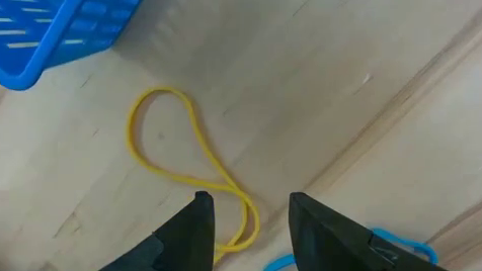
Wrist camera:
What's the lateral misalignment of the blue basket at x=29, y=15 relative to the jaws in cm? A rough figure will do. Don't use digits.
Left: nine centimetres
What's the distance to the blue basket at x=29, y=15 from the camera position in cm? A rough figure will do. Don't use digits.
Thirteen centimetres
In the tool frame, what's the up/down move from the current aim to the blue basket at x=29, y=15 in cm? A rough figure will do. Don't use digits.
Up: six centimetres
